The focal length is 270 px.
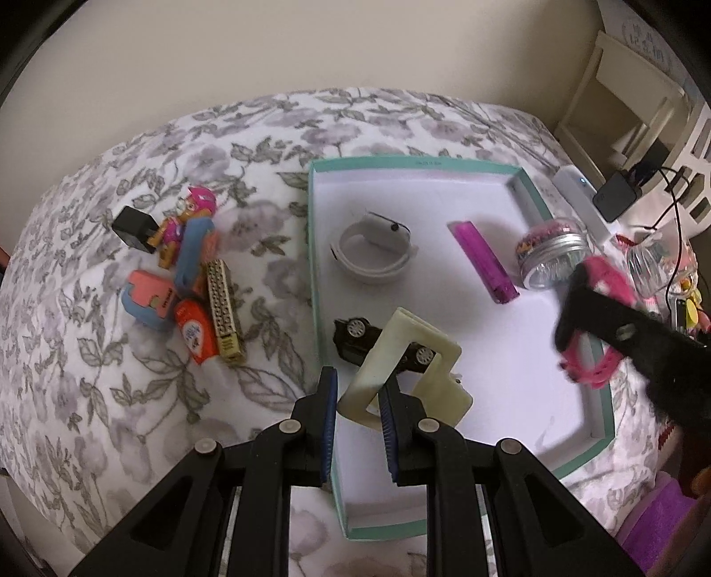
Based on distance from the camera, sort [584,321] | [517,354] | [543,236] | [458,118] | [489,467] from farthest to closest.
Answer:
[458,118], [517,354], [543,236], [584,321], [489,467]

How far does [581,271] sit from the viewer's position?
0.090 metres

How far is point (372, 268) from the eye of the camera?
0.687 feet

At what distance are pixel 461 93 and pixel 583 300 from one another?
46.6 centimetres

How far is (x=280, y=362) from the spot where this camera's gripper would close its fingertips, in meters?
0.075

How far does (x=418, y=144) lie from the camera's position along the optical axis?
27.6 centimetres

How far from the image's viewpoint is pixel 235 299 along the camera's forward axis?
0.201 meters

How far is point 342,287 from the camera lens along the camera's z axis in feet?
0.667

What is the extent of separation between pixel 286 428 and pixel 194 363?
0.477 ft

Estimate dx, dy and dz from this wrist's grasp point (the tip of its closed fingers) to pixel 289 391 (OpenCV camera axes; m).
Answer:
(-0.044, 0.024, 0.046)

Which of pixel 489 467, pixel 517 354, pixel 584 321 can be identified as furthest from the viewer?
pixel 517 354

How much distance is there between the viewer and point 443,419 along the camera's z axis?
11.4 cm

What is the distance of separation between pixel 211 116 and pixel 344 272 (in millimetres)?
372

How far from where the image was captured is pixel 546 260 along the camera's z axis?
16.1cm

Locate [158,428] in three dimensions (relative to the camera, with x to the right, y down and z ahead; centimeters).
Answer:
(-15.5, 9.8, 15.9)

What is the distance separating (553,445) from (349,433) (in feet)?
0.552

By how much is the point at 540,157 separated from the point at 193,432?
20.20 inches

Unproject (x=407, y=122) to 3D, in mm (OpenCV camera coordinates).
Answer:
(70, -240, 295)

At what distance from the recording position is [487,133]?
0.300m

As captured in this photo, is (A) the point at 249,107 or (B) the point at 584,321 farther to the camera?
(A) the point at 249,107

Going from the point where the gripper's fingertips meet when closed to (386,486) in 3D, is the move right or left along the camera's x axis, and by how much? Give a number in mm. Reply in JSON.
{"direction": "right", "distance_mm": 22}

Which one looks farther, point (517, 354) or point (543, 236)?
point (517, 354)

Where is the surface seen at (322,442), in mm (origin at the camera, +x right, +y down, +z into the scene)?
(-10, 41, 74)

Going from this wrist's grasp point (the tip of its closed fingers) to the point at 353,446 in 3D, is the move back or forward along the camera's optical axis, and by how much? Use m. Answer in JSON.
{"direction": "forward", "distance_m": 0.031}

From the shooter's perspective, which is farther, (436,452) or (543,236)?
(543,236)

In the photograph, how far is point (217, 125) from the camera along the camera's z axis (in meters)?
0.300

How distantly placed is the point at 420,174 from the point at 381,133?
0.309ft
